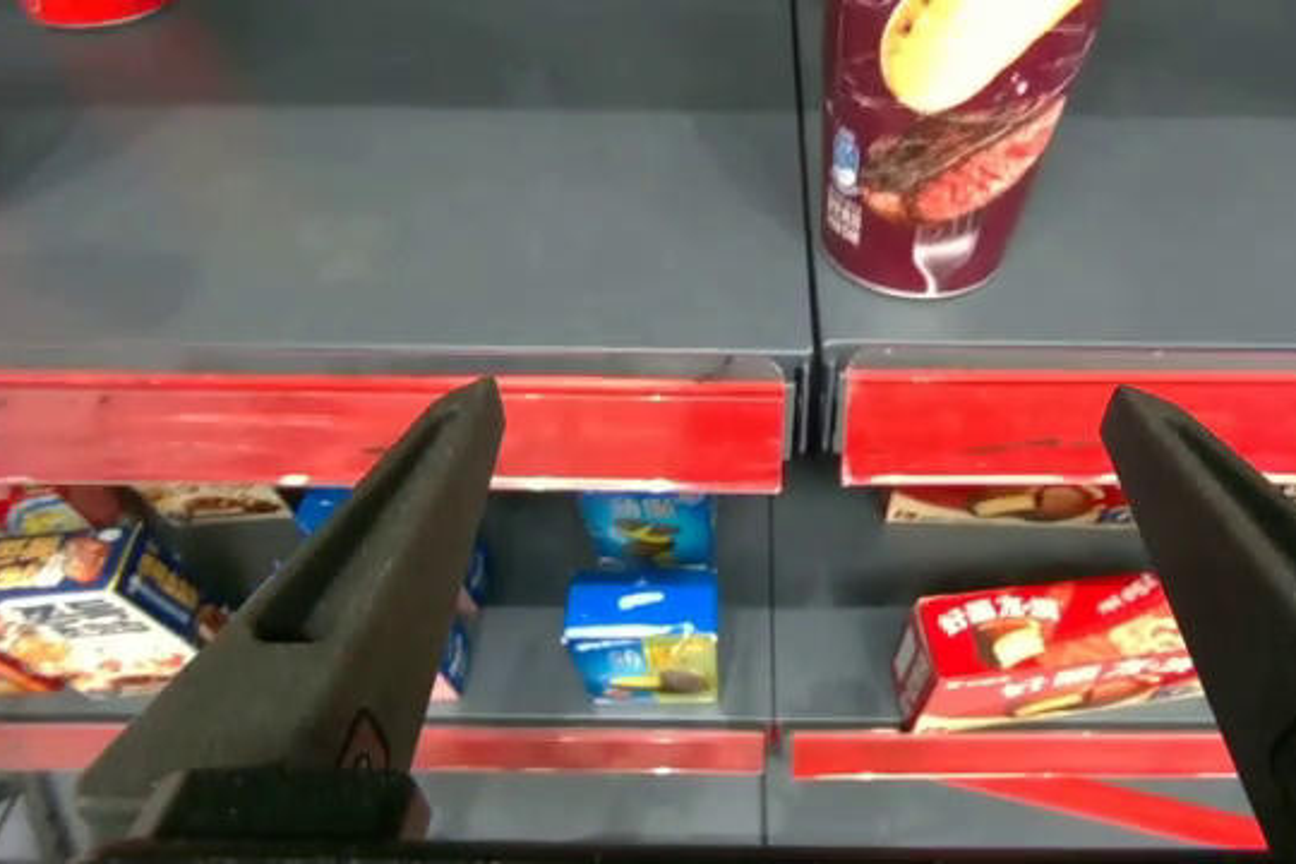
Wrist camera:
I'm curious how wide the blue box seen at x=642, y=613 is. 9.5 cm.
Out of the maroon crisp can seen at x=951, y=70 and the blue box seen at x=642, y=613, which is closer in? The maroon crisp can.
